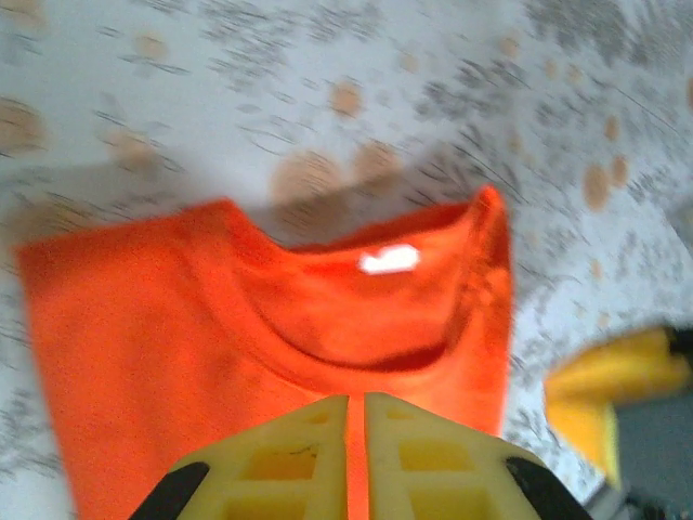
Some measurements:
0.1 m: is the surface at (364, 360) farther than that from the camera? (yes/no) yes
0.43 m: is the surface at (520, 354) farther than that from the camera? (yes/no) no
0.08 m: is the surface at (198, 369) farther than that from the camera? (yes/no) yes
0.3 m: is the surface at (0, 398) farther than that from the camera? (yes/no) no
0.2 m: is the surface at (61, 79) farther than that from the camera? (yes/no) no
